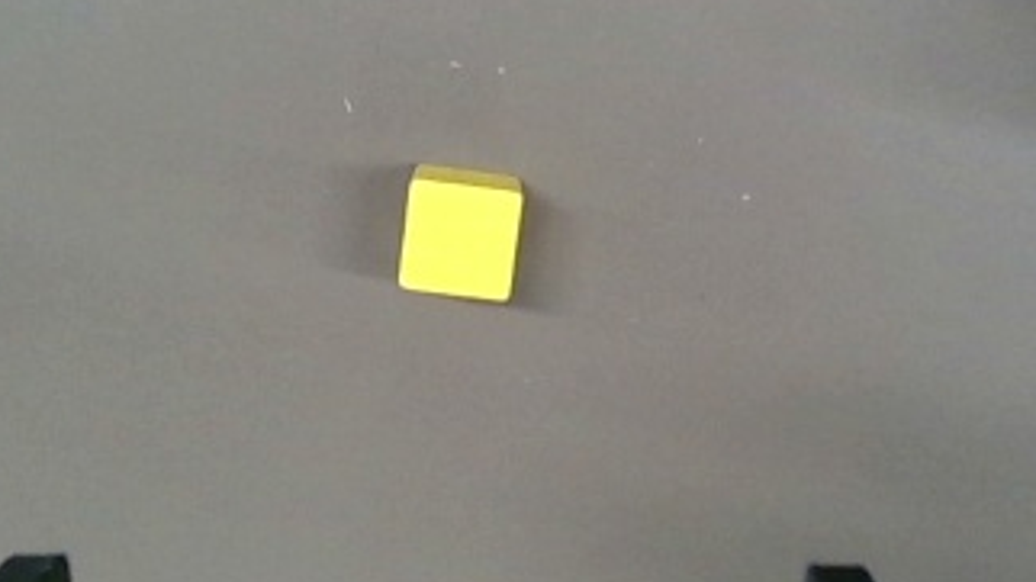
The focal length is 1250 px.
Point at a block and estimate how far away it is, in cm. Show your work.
Location: (464, 239)
Endpoints: (454, 296), (469, 172)
Span in pixels = sqrt((469 - 454)^2 + (296 - 172)^2) = 125 px
True span ≈ 5.5 cm
Depth = focal length * true span / span in pixels = 1250 * 5.5 / 125 = 55.0 cm
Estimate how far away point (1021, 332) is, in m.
0.602
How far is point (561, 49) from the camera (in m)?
0.586
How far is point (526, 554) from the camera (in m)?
0.615
